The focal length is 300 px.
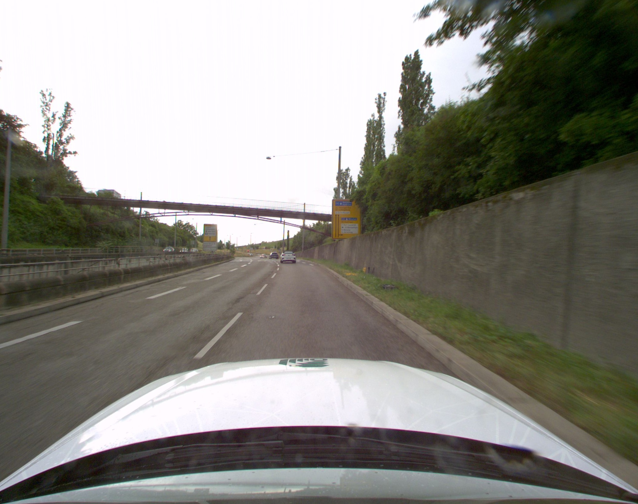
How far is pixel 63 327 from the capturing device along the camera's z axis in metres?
5.62

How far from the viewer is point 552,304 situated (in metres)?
4.27

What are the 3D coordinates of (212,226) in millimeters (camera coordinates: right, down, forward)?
(-12290, -2839, 32976)

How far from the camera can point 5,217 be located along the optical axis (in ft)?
78.7

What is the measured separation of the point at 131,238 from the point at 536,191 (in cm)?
6018

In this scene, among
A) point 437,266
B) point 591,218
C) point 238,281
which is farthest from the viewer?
point 238,281

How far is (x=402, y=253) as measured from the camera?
34.7 ft

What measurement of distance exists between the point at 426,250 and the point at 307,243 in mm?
51478

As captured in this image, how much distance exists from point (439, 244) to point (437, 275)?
2.51 ft

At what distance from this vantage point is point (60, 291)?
8180mm

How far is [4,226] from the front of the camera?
26.6 metres

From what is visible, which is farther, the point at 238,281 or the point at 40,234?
the point at 40,234

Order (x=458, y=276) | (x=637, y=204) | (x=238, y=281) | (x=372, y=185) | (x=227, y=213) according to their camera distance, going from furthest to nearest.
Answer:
(x=227, y=213) → (x=372, y=185) → (x=238, y=281) → (x=458, y=276) → (x=637, y=204)

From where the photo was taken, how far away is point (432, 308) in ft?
20.6

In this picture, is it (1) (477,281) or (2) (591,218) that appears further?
(1) (477,281)

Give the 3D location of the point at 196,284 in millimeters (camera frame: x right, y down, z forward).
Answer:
(-5531, 1432, 12939)

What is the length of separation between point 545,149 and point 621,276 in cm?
440

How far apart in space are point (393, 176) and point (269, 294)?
776 centimetres

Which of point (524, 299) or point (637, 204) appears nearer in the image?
point (637, 204)

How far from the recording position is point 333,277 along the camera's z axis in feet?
53.5

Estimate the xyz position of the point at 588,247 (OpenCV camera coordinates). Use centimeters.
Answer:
(326, -6, 384)

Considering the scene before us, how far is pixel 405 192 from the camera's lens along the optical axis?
13.0m

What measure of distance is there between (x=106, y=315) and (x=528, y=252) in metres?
8.62
